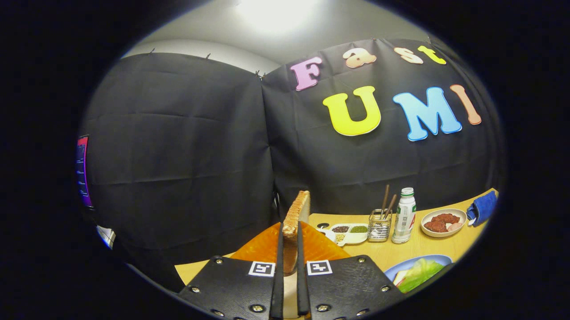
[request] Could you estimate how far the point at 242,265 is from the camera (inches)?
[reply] Somewhere near 2.3 inches.
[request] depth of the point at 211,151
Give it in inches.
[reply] Depth: 28.4 inches.
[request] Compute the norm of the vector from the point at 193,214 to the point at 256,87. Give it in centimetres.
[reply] Close to 112.8 centimetres.
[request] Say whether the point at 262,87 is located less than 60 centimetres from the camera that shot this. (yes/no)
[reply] No
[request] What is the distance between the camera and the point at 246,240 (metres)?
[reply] That's 0.739 metres.
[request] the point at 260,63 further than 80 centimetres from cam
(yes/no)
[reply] Yes
